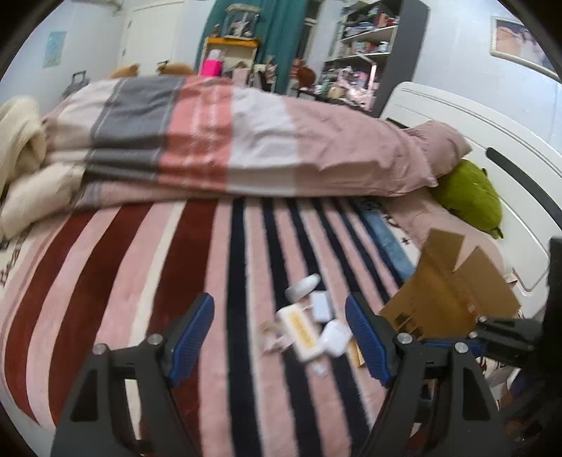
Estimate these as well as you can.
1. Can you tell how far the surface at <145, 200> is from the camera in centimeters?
40 cm.
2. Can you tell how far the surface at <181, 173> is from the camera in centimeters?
42 cm.
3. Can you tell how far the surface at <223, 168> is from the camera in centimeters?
44 cm.
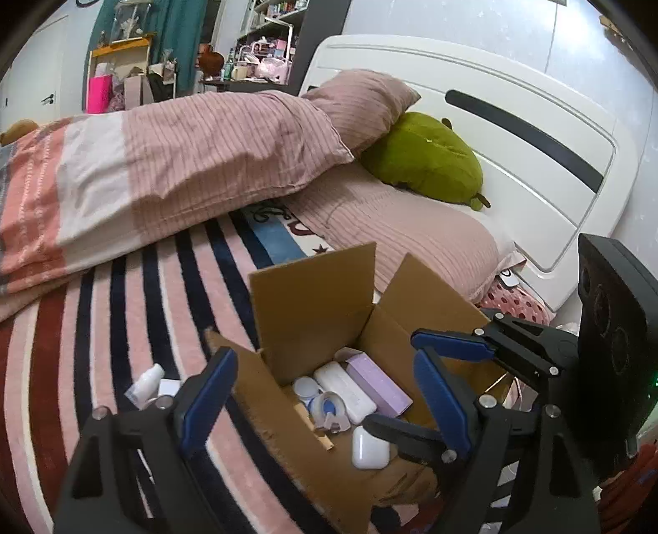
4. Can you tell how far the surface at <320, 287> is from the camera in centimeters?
22 cm.
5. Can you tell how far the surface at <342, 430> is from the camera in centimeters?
23 cm.
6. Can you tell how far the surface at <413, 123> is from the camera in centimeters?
56 cm.
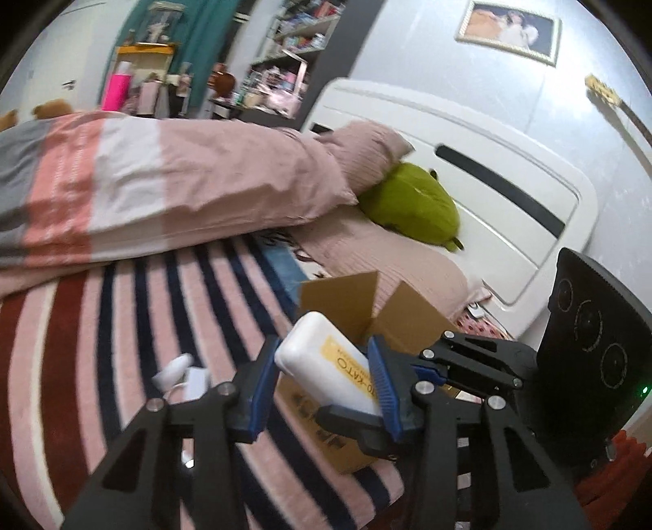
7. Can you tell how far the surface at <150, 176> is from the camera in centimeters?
36 cm.
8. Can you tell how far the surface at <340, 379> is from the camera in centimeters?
9 cm.
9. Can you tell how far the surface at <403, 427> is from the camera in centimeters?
6 cm.
